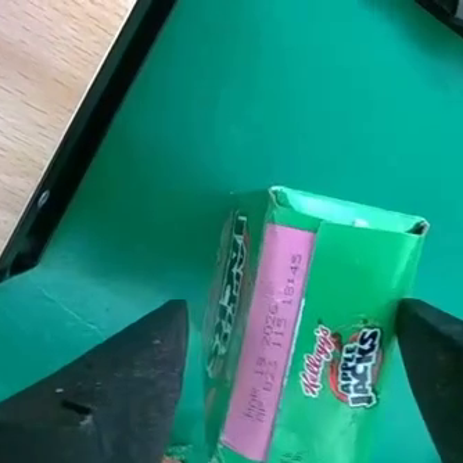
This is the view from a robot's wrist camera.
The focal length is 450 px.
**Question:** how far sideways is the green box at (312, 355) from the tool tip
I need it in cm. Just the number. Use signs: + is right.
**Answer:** 0.1

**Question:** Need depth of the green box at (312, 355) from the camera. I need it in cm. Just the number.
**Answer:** 10.3

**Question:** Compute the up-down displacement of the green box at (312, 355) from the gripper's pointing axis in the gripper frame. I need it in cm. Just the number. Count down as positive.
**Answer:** 0.3

